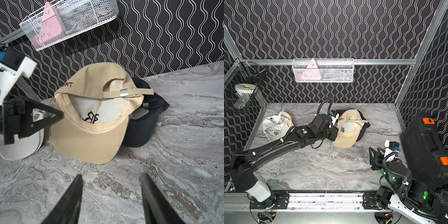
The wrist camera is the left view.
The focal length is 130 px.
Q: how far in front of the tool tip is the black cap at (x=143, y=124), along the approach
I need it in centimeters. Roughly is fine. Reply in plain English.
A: The approach-axis offset between the TCP and the black cap at (x=143, y=124) is 28 cm.
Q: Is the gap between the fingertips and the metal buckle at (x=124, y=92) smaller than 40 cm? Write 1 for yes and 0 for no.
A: 1
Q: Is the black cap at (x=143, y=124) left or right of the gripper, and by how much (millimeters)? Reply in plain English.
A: Measured sideways from the fingers, the position of the black cap at (x=143, y=124) is 95 mm right.
